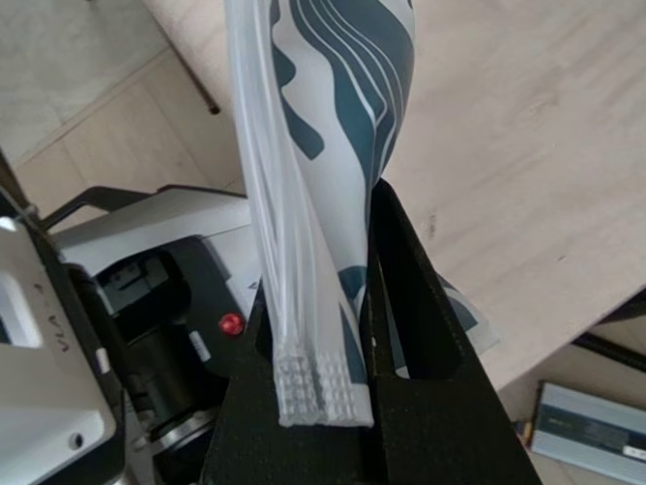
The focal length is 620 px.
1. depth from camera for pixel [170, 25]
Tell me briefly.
Measured from the camera, pixel [170, 25] is 32.9 cm away.
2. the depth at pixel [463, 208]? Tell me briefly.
Measured from the camera, pixel [463, 208] is 27.3 cm away.
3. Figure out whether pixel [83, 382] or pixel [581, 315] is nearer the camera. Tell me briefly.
Of pixel [83, 382] and pixel [581, 315], the one nearer the lens is pixel [581, 315].
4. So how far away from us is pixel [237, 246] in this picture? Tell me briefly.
From where the picture was taken, pixel [237, 246] is about 83.1 cm away.
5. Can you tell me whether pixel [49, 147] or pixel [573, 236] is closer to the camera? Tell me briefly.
Out of pixel [49, 147] and pixel [573, 236], closest to the camera is pixel [573, 236].
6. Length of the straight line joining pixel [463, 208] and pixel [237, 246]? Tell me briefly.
As the crow flies, pixel [463, 208] to pixel [237, 246] is 58.6 cm.
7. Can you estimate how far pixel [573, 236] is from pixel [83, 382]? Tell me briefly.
Taking depth into account, pixel [83, 382] and pixel [573, 236] are 34.9 cm apart.
